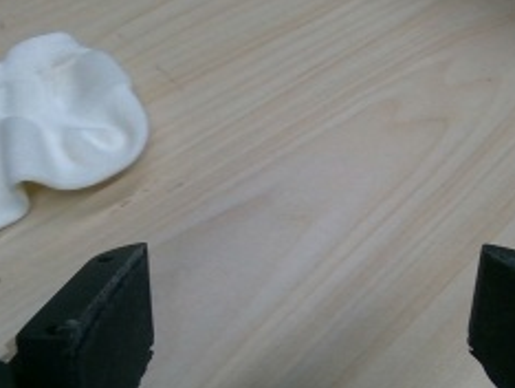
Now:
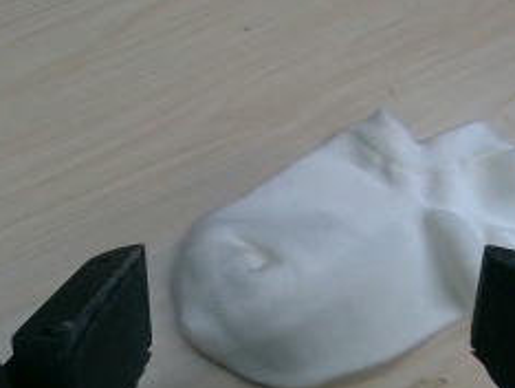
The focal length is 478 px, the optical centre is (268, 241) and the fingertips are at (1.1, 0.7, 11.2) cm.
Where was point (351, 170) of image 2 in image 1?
out of view
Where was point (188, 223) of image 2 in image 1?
out of view
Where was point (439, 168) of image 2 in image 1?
[12, 79]
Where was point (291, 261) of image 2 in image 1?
out of view
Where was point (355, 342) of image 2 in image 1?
out of view
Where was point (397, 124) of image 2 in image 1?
out of view
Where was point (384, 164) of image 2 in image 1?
out of view
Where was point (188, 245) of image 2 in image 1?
out of view
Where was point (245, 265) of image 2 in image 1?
out of view
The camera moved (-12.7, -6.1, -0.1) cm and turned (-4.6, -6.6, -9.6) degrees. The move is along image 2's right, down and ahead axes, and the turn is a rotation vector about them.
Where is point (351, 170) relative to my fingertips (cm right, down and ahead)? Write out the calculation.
Match in image 1: out of view, so can't triangulate
Depth ≈ 18.4 cm
Right of the camera = (x - centre x) * depth / focal length = (351 - 268) * 18.4 / 478 = 3.2 cm
Down from the camera = (y - centre y) * depth / focal length = (170 - 241) * 18.4 / 478 = -2.7 cm
Offset = (right, down, depth) - fingertips = (3.2, -2.7, 18.4) - (1.1, 0.7, 11.2) = (2.1, -3.4, 7.2) cm
Between the fingers? no
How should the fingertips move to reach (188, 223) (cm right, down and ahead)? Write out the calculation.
Match in image 1: out of view, so can't triangulate
Depth ≈ 18.0 cm
Right of the camera = (x - centre x) * depth / focal length = (188 - 268) * 18.0 / 478 = -3.0 cm
Down from the camera = (y - centre y) * depth / focal length = (223 - 241) * 18.0 / 478 = -0.7 cm
Offset = (right, down, depth) - fingertips = (-3.0, -0.7, 18.0) - (1.1, 0.7, 11.2) = (-4.1, -1.4, 6.8) cm
Between the fingers? no
